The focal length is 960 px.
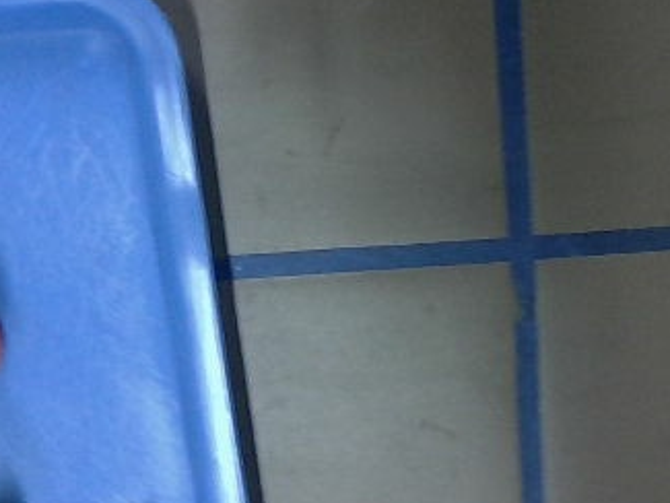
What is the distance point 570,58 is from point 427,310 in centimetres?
10.5

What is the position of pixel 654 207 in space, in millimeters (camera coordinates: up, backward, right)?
(16, -349, 118)

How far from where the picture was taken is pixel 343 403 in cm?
36.6

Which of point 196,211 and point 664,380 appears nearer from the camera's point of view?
point 196,211

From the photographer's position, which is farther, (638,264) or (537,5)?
(638,264)

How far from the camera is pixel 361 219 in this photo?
1.133ft

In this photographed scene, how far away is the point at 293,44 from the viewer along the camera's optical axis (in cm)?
32.6

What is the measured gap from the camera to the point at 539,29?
0.33m

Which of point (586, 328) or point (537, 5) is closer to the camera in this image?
point (537, 5)

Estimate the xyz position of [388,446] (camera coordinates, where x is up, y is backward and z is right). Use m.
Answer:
(-0.075, -0.373, 0.021)

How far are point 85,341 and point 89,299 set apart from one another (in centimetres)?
1.6

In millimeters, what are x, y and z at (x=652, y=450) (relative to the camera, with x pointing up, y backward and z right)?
(-78, -379, 125)

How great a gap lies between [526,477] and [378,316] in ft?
0.30

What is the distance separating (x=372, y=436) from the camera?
0.37 metres

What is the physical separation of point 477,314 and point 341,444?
0.07 m

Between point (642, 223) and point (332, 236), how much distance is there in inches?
4.51

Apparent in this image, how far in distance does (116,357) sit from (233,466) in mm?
60

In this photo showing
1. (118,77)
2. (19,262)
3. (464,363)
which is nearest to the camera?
(118,77)

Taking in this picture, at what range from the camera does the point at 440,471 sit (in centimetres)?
37.7

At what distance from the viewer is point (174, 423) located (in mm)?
361

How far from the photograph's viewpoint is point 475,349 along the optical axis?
0.36 metres

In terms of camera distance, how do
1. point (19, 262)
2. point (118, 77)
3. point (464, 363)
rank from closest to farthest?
point (118, 77), point (19, 262), point (464, 363)

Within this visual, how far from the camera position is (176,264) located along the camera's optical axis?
0.33 metres
